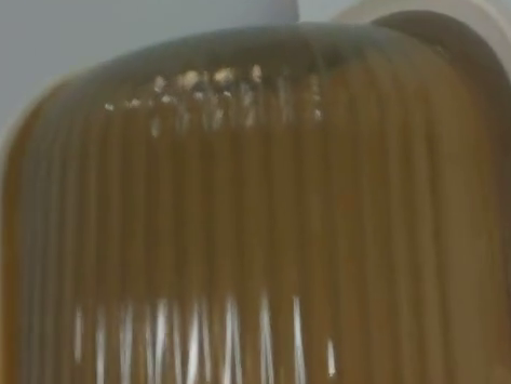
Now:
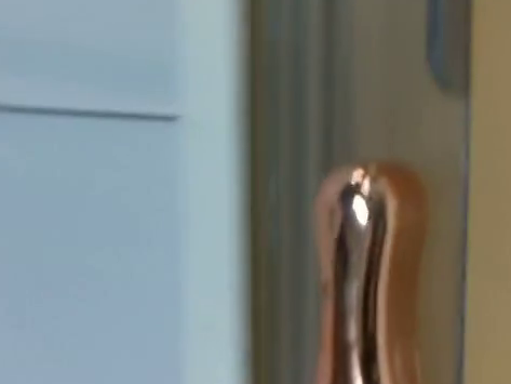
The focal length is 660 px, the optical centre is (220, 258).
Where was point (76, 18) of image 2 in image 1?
out of view
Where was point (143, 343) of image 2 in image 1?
out of view
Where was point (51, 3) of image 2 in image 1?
out of view
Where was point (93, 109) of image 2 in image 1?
out of view
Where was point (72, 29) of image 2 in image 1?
out of view
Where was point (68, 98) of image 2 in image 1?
out of view
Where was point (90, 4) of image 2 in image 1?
out of view
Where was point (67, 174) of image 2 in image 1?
out of view
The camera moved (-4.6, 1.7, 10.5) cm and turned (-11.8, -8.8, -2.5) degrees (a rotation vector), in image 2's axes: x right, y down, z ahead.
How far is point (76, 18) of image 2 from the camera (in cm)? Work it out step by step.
Same point in image 1: out of view, so can't triangulate
Estimated depth ~ 34.3 cm
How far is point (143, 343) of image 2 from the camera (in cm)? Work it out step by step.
Same point in image 1: out of view, so can't triangulate
Estimated depth ~ 42.6 cm
